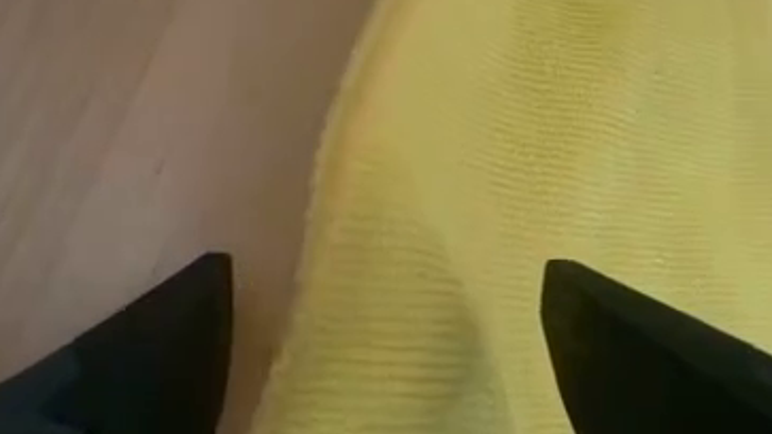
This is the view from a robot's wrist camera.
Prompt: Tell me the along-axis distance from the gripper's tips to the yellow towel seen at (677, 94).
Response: 6.9 cm

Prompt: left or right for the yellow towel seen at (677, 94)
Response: Right

